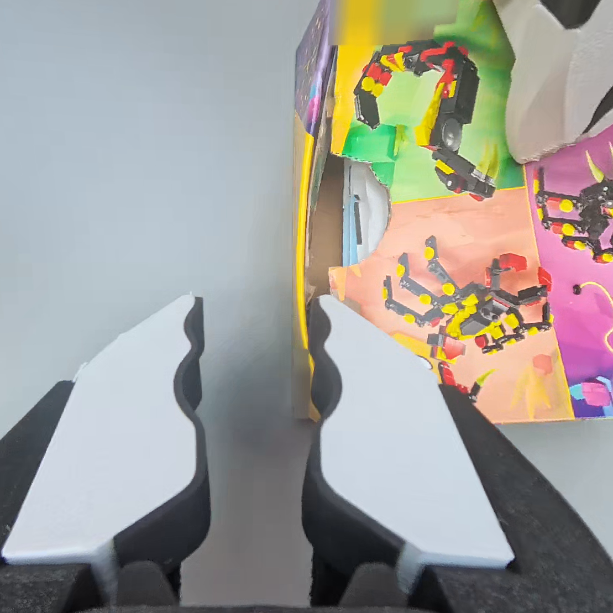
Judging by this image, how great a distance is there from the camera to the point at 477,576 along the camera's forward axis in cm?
6.1

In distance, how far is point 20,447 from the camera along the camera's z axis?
0.070 m

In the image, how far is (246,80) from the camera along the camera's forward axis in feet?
0.565

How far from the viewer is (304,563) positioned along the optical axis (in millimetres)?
170

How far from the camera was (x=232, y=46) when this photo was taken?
0.171 m

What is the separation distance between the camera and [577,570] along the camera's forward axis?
0.063 metres

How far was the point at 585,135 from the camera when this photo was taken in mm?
147

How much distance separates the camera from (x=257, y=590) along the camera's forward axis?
0.163m
